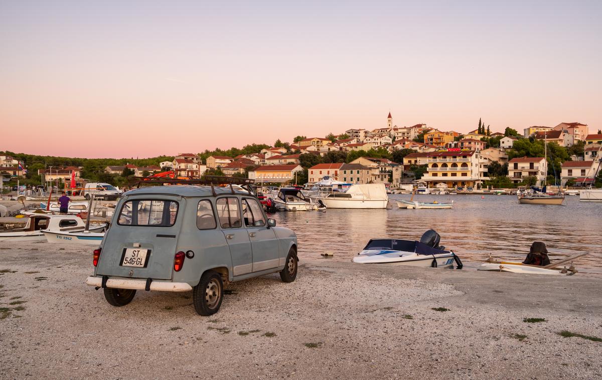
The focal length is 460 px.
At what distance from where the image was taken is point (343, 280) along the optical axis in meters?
9.95

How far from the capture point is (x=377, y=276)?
10.7m

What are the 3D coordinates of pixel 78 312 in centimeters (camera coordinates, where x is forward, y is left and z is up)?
(725, 349, -192)

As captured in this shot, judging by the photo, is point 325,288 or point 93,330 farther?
point 325,288

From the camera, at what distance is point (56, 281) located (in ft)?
31.6

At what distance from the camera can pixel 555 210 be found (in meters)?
64.6

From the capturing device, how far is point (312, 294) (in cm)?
860

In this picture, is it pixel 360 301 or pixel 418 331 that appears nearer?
pixel 418 331

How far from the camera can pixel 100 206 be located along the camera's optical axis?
144ft

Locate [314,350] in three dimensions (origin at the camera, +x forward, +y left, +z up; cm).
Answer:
(554, -16, -193)

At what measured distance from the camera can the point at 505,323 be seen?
6.64 m

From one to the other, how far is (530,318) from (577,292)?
2701 millimetres

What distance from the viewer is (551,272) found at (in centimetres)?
1326

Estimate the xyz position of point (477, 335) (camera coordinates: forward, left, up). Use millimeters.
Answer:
(6102, -2330, -1919)

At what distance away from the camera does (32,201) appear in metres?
57.2

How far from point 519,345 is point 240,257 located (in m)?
4.30

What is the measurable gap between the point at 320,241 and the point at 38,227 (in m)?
14.4

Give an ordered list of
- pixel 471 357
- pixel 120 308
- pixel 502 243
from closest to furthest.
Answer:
pixel 471 357 → pixel 120 308 → pixel 502 243

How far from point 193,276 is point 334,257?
13168 millimetres

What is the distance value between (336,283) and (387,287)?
1048 millimetres

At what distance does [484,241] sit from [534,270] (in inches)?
579

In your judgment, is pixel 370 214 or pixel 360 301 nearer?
pixel 360 301

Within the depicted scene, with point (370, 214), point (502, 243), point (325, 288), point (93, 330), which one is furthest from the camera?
point (370, 214)
